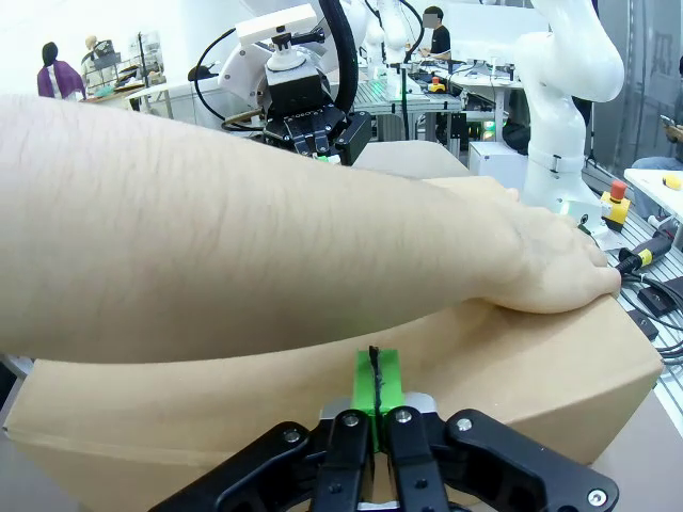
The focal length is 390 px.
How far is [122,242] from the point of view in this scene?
89 mm

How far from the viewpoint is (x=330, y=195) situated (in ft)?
0.405

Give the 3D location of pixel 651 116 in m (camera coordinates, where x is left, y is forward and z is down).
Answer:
(-2.734, 2.406, -1.264)

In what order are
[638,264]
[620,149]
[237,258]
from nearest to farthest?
[237,258] < [638,264] < [620,149]

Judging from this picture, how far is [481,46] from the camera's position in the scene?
1.881 m

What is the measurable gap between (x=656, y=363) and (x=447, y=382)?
12.0 cm

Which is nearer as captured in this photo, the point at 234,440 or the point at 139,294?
the point at 139,294

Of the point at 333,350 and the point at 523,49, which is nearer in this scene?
the point at 333,350

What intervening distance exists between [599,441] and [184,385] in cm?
23.8

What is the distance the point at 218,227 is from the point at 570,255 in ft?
0.632

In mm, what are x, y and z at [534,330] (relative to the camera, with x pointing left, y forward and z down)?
(-102, 183, 36)

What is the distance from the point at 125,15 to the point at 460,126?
404.7 centimetres

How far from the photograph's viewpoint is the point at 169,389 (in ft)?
0.538

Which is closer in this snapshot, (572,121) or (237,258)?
(237,258)

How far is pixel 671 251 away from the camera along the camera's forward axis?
62.1 cm

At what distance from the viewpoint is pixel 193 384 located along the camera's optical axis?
6.59 inches

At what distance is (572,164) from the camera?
596 mm

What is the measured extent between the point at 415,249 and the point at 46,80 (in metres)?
4.631

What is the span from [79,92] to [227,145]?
4.640 metres

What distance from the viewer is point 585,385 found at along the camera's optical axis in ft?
0.489

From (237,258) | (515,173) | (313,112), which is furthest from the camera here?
(515,173)

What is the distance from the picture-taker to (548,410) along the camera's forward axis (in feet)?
0.469

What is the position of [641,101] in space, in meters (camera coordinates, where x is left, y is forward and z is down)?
(-2.660, 2.429, -1.400)
